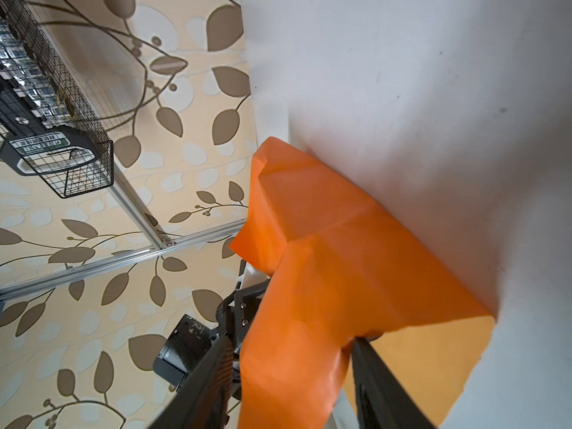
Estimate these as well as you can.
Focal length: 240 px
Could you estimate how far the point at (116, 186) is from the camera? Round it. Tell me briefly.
The z-distance from the camera to the point at (116, 186) is 70 cm.
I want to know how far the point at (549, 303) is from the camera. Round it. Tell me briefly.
The estimated depth of the point at (549, 303) from the camera is 9 cm.
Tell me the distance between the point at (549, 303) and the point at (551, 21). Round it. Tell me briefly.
Measured in 3D, the distance from the point at (549, 303) to the point at (551, 21) is 9 cm.
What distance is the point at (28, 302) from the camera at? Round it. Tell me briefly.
Measured from the camera, the point at (28, 302) is 86 cm away.
